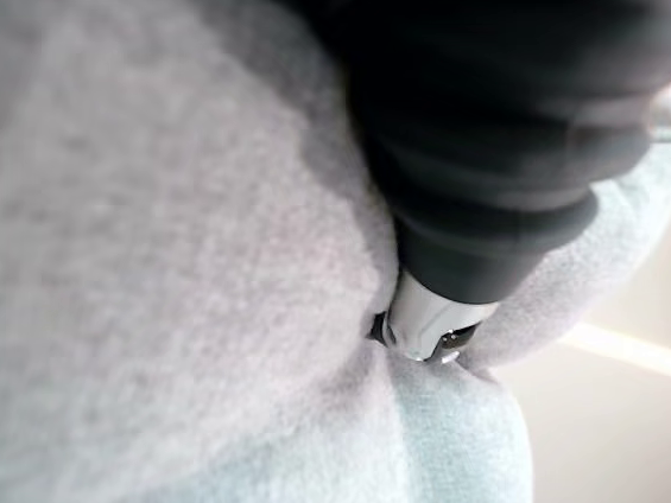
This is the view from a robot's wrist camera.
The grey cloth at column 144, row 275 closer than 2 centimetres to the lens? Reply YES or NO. NO
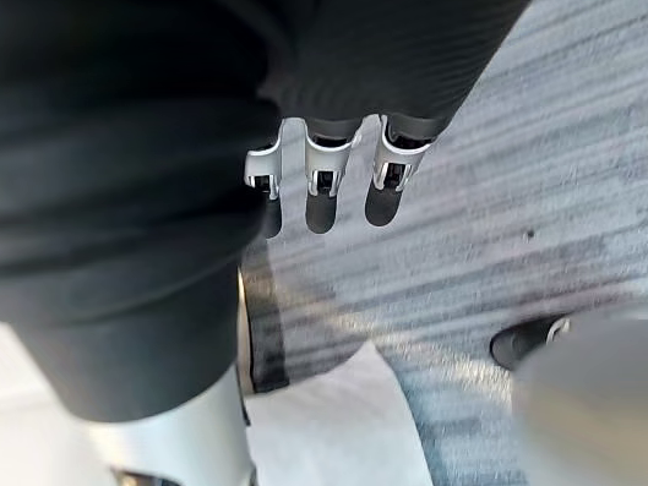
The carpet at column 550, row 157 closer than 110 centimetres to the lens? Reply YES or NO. YES
